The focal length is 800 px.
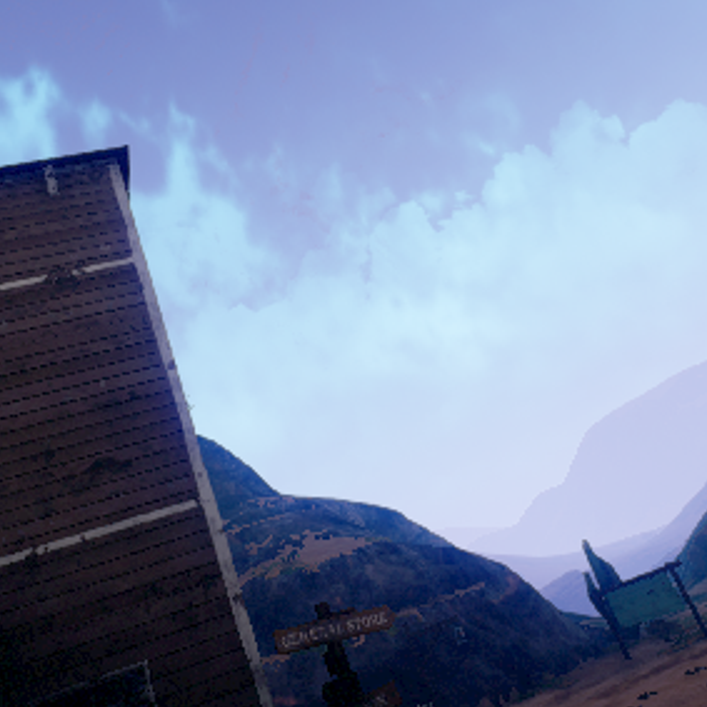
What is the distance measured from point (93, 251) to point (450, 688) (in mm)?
20770

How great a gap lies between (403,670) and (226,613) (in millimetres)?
19030

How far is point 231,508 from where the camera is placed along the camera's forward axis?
51224 mm

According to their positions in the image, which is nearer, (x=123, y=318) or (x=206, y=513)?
(x=206, y=513)

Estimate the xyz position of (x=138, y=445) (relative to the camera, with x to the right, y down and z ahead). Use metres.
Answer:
(-3.10, 1.24, 11.34)

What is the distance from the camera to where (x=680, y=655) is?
24787 millimetres

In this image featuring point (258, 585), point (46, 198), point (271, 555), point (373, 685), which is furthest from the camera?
point (271, 555)

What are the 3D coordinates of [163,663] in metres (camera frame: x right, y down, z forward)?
(-2.42, 3.73, 10.33)

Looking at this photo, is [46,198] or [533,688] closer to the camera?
[46,198]

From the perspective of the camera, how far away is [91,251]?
12.4 meters

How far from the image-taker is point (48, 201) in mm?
12630

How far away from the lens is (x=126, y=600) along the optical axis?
10512 mm

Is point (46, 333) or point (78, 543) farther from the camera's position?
point (46, 333)

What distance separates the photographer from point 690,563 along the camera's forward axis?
62782mm

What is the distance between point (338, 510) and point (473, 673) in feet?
72.6

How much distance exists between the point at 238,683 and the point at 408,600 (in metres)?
24.1

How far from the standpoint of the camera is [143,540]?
35.6 ft

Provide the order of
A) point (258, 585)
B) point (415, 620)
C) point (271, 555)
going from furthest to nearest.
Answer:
point (271, 555) → point (258, 585) → point (415, 620)

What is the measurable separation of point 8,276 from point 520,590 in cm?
2828

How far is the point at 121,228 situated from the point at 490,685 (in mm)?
21202

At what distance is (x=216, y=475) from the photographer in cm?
5530

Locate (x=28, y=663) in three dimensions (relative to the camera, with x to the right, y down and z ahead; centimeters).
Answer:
(-400, 367, 997)

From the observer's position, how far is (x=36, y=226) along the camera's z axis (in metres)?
12.4
